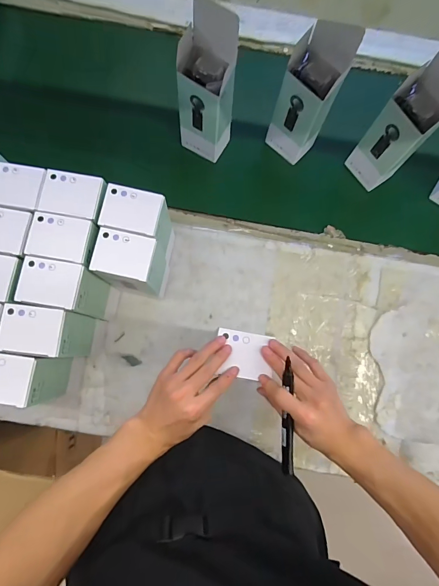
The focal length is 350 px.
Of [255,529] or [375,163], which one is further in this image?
[375,163]

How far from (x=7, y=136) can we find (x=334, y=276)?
2.352ft

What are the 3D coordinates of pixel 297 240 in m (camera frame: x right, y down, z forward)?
(0.155, -0.104, 0.699)

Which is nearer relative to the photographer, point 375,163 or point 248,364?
point 248,364

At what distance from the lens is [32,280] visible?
469 mm

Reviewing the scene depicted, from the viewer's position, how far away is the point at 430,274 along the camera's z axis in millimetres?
693

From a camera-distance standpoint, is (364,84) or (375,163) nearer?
(375,163)

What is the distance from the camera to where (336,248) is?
2.294ft

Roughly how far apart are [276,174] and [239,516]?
2.162 ft

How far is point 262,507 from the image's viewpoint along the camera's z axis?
0.397 m

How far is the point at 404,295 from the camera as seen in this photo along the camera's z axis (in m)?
0.684

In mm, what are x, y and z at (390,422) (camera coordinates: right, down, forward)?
(313, 238, 644)

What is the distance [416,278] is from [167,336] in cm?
49.6

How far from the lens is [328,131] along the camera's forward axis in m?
0.926

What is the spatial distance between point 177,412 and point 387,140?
564mm

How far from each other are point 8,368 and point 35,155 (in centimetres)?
49.0

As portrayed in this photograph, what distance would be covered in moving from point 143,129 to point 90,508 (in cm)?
72.1

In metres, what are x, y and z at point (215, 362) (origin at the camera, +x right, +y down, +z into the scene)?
(-0.006, 0.087, 0.441)

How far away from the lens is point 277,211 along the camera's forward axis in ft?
2.690

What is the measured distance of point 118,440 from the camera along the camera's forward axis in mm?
406

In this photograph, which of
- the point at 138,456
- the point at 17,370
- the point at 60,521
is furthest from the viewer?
the point at 17,370

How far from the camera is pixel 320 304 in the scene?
26.41 inches

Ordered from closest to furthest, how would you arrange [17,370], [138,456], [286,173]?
[138,456] < [17,370] < [286,173]
